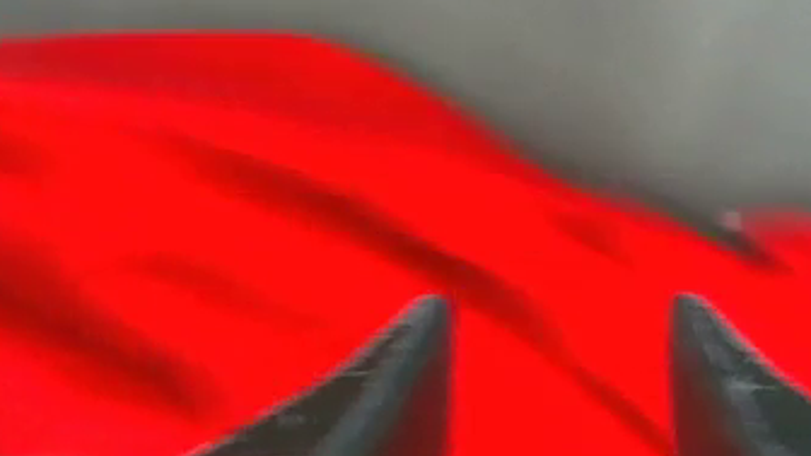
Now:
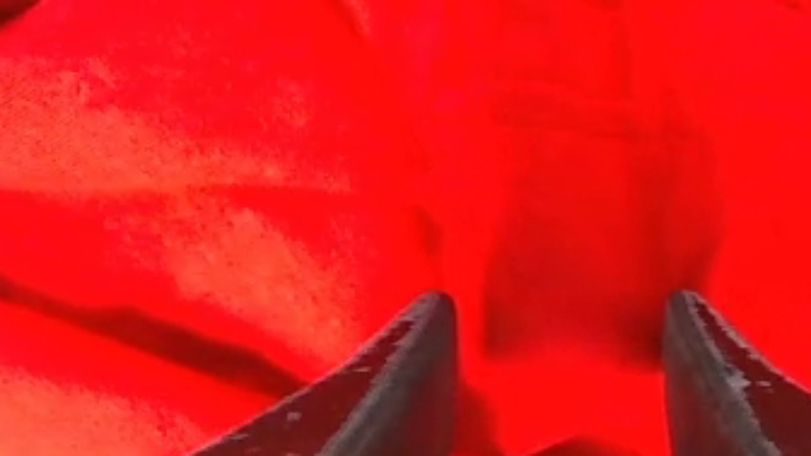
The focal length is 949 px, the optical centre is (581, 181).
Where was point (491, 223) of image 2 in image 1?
hidden
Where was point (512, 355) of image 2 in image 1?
hidden
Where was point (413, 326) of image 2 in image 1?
on the gripper
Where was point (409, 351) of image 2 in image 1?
on the gripper
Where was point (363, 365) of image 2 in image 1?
on the gripper
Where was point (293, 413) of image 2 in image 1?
on the gripper
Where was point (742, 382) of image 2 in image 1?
on the gripper
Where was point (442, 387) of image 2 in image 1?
on the gripper
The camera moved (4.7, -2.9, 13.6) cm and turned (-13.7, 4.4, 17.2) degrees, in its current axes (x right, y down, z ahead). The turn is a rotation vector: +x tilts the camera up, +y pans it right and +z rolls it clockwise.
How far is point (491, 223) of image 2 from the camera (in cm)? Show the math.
In image 1: hidden, so can't triangulate
Depth by eye ≈ 15.0 cm
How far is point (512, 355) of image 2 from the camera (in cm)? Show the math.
In image 1: hidden, so can't triangulate
Depth by eye ≈ 15.3 cm
